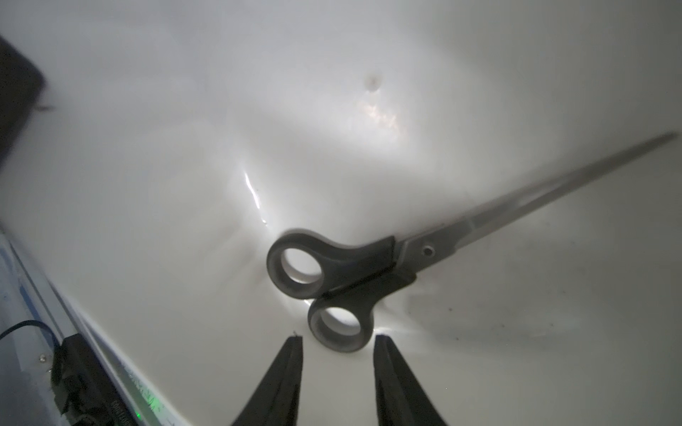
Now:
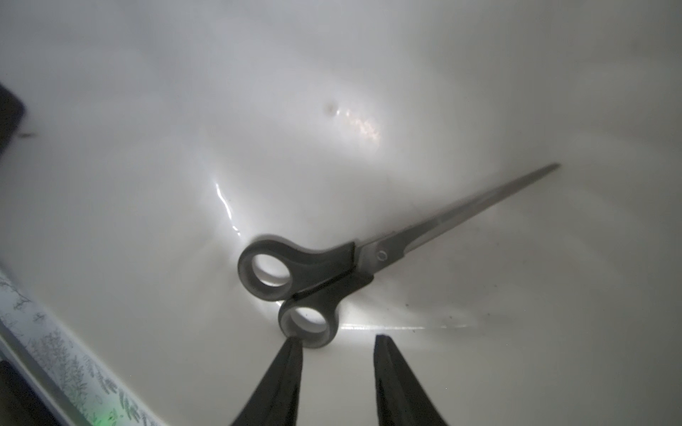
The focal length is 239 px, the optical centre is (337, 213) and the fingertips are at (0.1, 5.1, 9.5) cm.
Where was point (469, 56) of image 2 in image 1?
out of view
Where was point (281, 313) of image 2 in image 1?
[311, 312]
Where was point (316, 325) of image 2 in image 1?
[349, 327]
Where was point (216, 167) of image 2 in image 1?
[244, 153]
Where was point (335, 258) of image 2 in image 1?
[372, 254]
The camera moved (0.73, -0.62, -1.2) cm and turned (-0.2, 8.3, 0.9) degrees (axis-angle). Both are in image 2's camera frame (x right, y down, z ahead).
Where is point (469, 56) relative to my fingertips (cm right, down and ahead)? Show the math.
In image 1: out of view, so can't triangulate
Estimated depth: about 8.2 cm
Right of the camera: about 4.6 cm
Down from the camera: about -5.0 cm
Offset = (right, down, depth) - fingertips = (4.6, -5.0, 8.2) - (0.1, 5.1, 9.5) = (4.5, -10.1, -1.3) cm
Between the fingers? no
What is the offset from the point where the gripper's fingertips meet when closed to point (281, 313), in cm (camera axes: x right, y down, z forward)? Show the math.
In image 1: (311, 312)
Lens distortion: small
With the camera's turn undone = (311, 312) rotated by (0.2, -8.3, -0.9) degrees = (277, 314)
Shift in x = 277 - 281 = -4 px, too small to triangulate
Estimated depth: about 13.4 cm
Right of the camera: about -3.1 cm
Down from the camera: about 5.2 cm
Offset = (right, down, depth) - fingertips = (-3.1, 5.2, 13.4) - (0.1, 5.1, 9.5) = (-3.2, 0.1, 3.9) cm
Between the fingers? no
